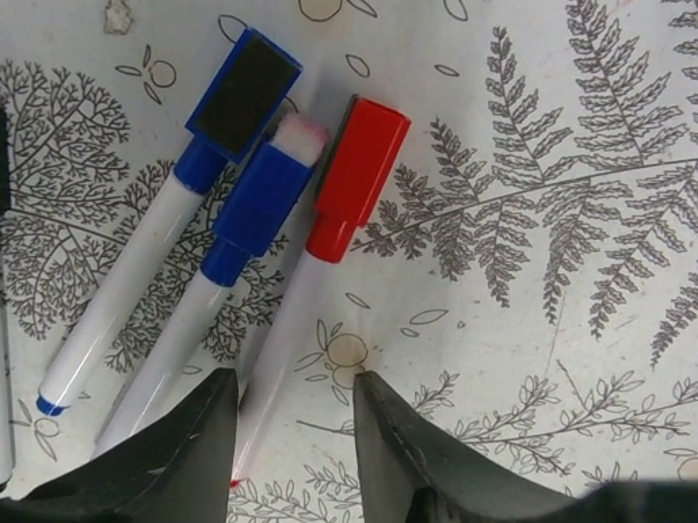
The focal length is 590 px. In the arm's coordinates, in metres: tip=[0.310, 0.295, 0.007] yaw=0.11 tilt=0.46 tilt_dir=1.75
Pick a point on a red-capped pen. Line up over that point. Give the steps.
Red-capped pen: at (357, 164)
Where the gripper would land: (296, 376)
Gap right in the picture ≈ 0.013 m
Gap up in the picture ≈ 0.057 m
Picture right, in the arm's axes = (cos(yaw), sin(yaw)) = (cos(0.11), sin(0.11)) = (0.994, 0.110)
Picture up, in the arm's axes = (-sin(yaw), cos(yaw)) = (-0.110, 0.994)
Move = gap right × picture right + gap up × picture up = 0.013 × (0.994, 0.110) + 0.057 × (-0.110, 0.994) = (0.007, 0.058) m
Target = tip + move = (0.310, 0.295) + (0.007, 0.058) = (0.317, 0.353) m
Distance to move = √(0.007² + 0.058²) = 0.058 m
Lined up already (within 0.02 m)? 0.058 ≥ 0.02, so no
